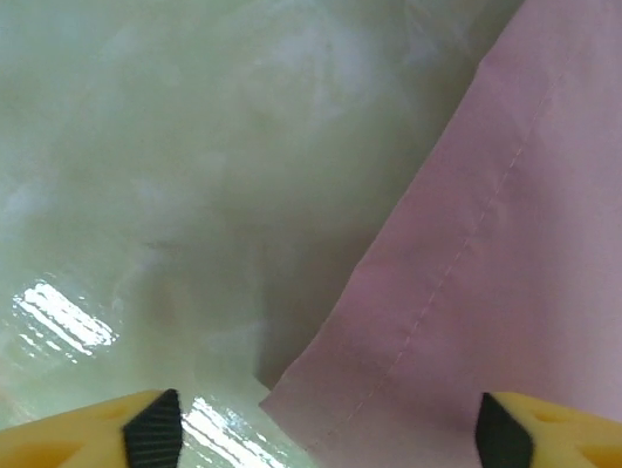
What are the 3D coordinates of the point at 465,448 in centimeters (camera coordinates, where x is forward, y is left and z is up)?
(12.8, -4.4, -6.1)

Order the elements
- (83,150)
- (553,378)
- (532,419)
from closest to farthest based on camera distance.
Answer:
(532,419) → (83,150) → (553,378)

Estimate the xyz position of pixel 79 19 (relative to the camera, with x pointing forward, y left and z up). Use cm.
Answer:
(10.6, 5.3, 4.9)

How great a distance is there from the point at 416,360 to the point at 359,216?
0.04 metres

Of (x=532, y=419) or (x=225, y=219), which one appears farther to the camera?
(x=225, y=219)

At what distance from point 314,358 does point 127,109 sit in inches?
3.02

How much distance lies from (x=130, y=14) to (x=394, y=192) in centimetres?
7.6

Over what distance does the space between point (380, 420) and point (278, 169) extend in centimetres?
7.3

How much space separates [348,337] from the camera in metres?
0.12

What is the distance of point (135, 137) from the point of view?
0.362 feet

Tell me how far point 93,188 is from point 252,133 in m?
0.04

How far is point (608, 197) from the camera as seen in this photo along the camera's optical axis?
0.13 metres

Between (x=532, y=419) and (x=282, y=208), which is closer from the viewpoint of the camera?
(x=532, y=419)

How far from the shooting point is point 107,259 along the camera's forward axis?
0.367 feet

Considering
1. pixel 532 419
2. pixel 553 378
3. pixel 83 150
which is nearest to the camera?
pixel 532 419

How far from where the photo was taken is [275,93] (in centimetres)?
11.3

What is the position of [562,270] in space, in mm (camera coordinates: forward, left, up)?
(128, -71, -10)

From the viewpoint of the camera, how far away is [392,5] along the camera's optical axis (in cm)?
11.5

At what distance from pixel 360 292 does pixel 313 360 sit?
2.2cm

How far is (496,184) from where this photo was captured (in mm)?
123

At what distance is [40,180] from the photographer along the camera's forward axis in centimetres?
10.8

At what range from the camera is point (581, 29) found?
0.400 ft
